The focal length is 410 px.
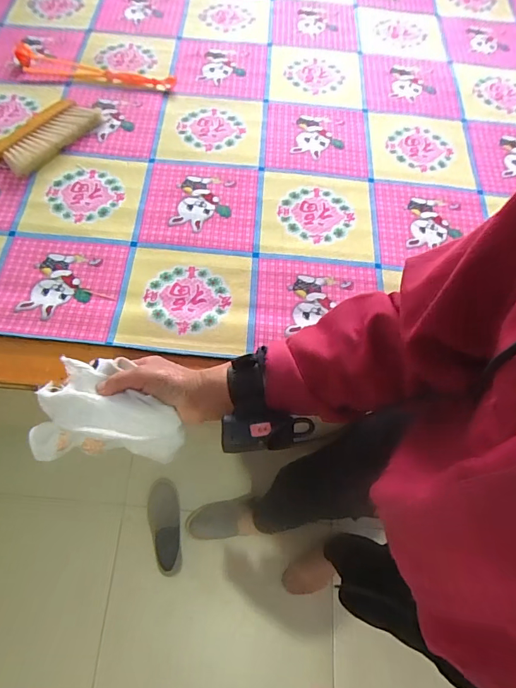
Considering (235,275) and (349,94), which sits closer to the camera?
(235,275)

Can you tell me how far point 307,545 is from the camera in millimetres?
1052

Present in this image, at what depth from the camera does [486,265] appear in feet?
0.85

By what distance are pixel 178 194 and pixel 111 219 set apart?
13.9cm

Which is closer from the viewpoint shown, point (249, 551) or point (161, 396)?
point (161, 396)

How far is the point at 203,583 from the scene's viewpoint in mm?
1057

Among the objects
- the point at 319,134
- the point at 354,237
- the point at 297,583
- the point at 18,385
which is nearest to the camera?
the point at 18,385

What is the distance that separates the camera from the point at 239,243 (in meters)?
0.77

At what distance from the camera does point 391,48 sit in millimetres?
1049

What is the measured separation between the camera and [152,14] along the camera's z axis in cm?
101.8

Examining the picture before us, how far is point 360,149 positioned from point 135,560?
1.15 metres

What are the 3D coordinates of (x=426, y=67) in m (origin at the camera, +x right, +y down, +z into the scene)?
(0.374, -0.621, 1.015)

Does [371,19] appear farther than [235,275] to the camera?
Yes

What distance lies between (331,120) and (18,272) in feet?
2.34

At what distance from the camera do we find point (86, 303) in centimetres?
66.3

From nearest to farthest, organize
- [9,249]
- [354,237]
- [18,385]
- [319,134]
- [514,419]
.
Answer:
[514,419] < [18,385] < [9,249] < [354,237] < [319,134]

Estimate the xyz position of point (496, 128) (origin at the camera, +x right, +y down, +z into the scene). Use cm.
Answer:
(49.4, -44.7, 94.5)

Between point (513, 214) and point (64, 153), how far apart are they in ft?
2.72

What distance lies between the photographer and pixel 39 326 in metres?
0.62

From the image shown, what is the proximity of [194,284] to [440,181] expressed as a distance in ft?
1.78

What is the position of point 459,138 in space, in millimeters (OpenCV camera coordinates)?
(414, -424, 933)

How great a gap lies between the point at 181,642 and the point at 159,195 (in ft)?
3.53

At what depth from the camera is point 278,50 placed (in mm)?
1007
